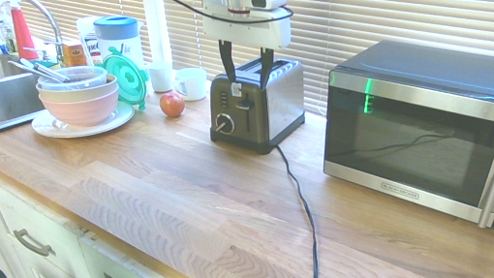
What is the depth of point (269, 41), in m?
0.751
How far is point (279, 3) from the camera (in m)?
0.709
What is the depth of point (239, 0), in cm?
71.4
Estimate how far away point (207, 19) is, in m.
0.802
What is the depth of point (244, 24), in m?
0.762
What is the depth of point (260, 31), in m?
0.752
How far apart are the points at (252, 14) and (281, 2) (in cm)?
6.2
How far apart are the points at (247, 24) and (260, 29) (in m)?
0.030
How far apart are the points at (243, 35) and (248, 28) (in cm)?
2.0
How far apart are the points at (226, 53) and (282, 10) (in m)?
0.172
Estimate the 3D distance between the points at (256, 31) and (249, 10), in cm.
4.1
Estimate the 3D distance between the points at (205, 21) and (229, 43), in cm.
6.4
